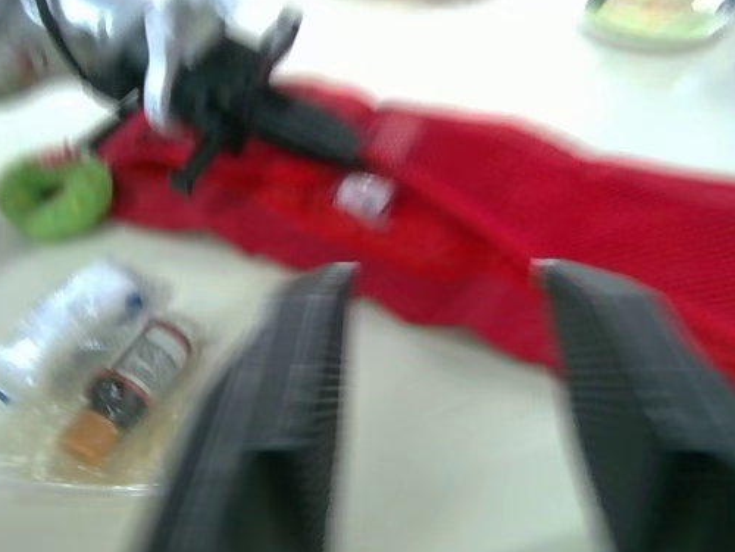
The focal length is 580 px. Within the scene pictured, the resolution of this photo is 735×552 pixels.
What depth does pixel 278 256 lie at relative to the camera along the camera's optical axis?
0.299 m

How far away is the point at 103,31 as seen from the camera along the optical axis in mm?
282

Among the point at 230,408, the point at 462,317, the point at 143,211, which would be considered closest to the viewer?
the point at 230,408

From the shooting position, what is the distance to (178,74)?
0.284 meters

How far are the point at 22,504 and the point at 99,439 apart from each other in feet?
0.107

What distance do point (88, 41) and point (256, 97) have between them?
0.087 metres

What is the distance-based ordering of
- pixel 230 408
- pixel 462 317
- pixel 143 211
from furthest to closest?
pixel 143 211, pixel 462 317, pixel 230 408

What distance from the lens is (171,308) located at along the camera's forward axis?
0.927 ft

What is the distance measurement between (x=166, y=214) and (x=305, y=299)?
0.890 feet

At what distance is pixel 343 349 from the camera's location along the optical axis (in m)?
0.075

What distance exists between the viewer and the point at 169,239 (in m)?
0.319

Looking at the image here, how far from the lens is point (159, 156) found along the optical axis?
1.102 ft

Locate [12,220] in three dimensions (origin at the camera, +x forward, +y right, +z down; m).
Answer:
(0.323, -0.199, -0.031)

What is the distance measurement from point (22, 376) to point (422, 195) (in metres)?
0.202

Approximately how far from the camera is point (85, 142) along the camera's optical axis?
1.164ft

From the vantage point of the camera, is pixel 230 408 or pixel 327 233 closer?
pixel 230 408

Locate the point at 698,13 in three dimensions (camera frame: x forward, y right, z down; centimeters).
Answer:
(45.2, 27.5, -21.7)

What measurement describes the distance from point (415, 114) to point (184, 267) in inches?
6.72

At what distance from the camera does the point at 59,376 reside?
0.249 metres

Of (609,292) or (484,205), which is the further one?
(484,205)

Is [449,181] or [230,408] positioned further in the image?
[449,181]

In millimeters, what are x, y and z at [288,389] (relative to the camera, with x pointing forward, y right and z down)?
(63, -8, 12)

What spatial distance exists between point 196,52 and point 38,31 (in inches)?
3.08
